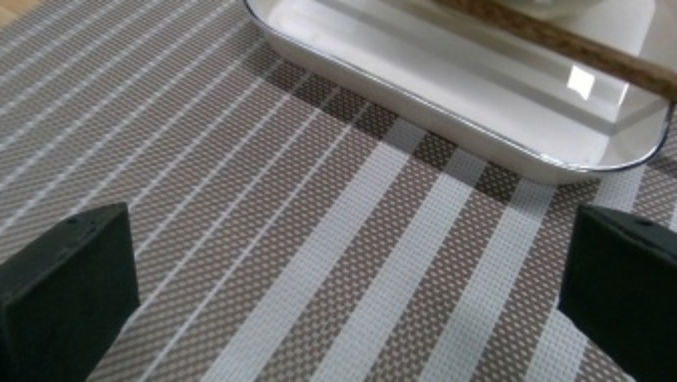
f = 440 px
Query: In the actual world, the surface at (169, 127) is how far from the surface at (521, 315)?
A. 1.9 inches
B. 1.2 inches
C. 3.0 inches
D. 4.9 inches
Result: D
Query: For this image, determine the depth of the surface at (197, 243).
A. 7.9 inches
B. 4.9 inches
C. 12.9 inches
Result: B
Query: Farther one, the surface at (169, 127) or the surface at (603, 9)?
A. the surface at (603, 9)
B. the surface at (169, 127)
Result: A
